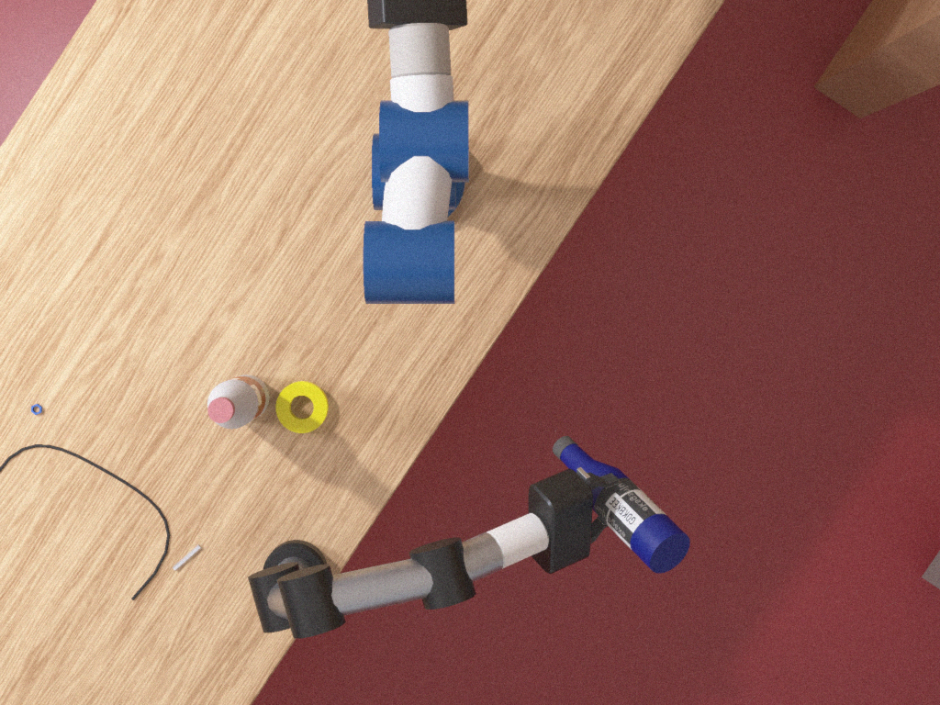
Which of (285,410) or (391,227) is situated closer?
(391,227)

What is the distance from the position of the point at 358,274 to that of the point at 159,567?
47.0cm

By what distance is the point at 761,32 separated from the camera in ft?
9.25

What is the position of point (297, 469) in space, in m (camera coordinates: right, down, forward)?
(-0.228, 0.155, 2.202)

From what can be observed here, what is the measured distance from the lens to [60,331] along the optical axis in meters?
2.19

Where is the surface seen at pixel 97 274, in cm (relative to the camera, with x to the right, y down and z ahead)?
(-49.0, -10.2, 219.2)

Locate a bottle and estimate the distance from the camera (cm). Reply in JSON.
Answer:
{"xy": [630, 512], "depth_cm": 201.7}

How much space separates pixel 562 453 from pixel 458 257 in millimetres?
292

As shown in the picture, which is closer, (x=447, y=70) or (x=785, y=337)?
(x=447, y=70)

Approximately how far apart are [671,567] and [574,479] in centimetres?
15.9

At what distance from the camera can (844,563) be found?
9.368 ft

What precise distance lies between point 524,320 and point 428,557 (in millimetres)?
954

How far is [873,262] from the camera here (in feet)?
9.30

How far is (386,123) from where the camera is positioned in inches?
71.65

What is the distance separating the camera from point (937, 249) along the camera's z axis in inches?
111.57

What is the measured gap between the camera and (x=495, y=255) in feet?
7.19

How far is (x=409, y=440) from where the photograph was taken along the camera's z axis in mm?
2200

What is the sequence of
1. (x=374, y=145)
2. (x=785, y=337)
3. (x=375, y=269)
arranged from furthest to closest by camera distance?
(x=785, y=337) > (x=374, y=145) > (x=375, y=269)
